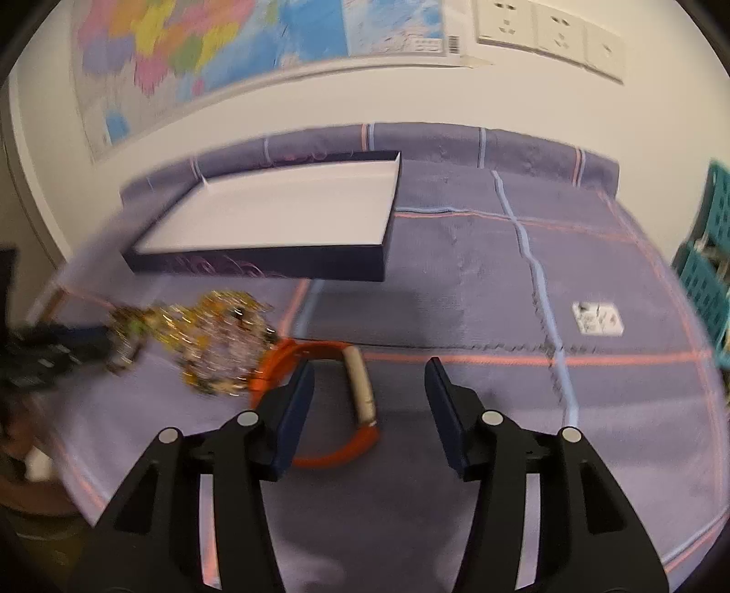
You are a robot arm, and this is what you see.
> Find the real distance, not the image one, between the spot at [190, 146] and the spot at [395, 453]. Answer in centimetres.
60.4 cm
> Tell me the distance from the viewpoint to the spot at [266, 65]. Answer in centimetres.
30.4 cm
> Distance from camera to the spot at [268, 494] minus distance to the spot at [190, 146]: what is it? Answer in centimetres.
-31.8 cm
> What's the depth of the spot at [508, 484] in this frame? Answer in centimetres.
4.9 cm
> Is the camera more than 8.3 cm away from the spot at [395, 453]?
yep
